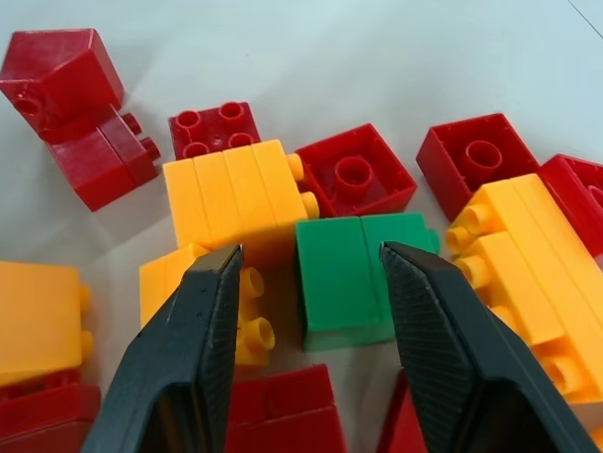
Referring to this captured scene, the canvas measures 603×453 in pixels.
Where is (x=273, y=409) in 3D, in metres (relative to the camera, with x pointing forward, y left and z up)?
(0.091, 0.007, -0.043)

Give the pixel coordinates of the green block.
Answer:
(359, 279)

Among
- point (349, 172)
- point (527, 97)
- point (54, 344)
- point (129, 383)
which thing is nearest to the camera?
point (129, 383)

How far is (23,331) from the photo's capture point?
9.6 cm

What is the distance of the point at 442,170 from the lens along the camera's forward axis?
135mm

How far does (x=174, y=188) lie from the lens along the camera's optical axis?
0.111m

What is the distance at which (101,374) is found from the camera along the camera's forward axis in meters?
0.110

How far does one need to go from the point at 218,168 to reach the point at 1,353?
0.071 metres

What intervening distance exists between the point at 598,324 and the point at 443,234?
5.2cm

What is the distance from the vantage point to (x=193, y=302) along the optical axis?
68mm

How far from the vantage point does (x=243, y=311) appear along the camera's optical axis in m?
0.104

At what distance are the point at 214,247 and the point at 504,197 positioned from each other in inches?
3.31

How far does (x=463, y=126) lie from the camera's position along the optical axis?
5.34 inches

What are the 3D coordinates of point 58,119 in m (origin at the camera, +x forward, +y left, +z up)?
(0.137, 0.087, 0.039)

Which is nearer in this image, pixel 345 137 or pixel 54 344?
pixel 54 344

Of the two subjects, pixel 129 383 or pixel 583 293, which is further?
pixel 583 293

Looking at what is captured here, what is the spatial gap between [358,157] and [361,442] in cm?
8.4

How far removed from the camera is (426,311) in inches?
2.82
